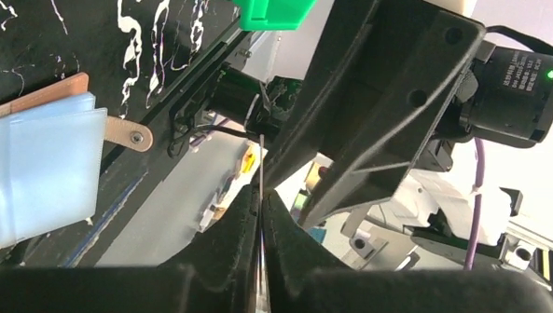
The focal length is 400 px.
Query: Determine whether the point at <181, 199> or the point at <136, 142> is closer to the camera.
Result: point at <136, 142>
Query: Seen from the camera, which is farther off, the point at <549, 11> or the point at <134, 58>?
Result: point at <549, 11>
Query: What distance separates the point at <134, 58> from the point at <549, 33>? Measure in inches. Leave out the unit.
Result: 22.7
